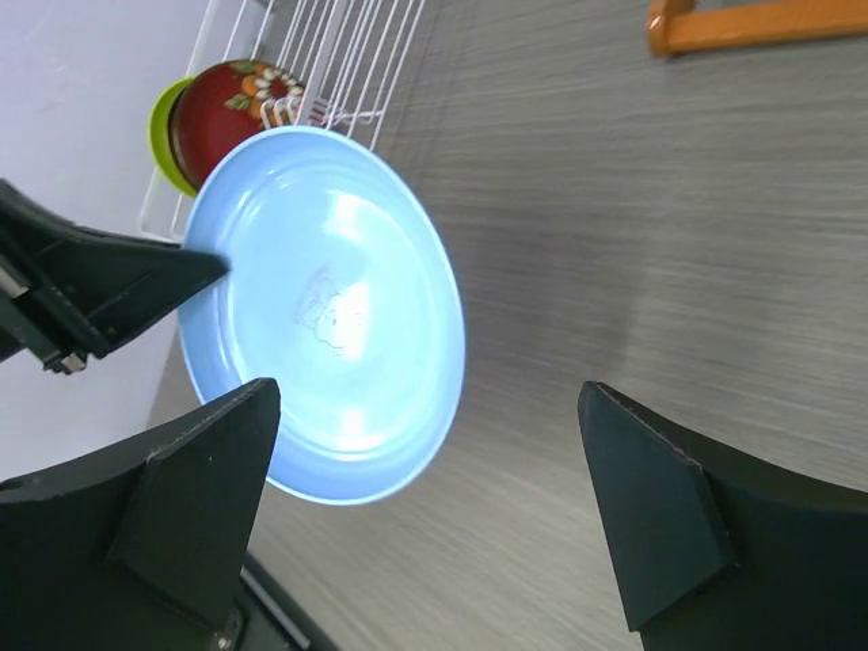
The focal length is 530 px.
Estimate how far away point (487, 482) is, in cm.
38.2
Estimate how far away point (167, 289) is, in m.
0.308
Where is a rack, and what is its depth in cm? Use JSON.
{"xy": [345, 48], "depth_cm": 63.2}
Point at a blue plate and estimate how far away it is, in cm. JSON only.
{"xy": [335, 304], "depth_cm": 28.9}
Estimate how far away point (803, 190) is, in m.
0.287
